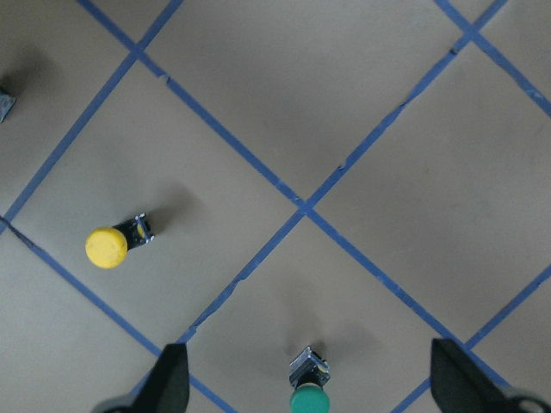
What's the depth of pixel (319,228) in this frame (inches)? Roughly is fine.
About 17 inches.
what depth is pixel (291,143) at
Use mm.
About 419 millimeters.
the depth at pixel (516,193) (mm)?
About 415 millimeters.
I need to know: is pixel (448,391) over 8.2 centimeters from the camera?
Yes.
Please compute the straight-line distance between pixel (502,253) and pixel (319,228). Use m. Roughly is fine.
About 0.20 meters.
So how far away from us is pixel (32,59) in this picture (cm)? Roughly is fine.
About 42 centimeters.
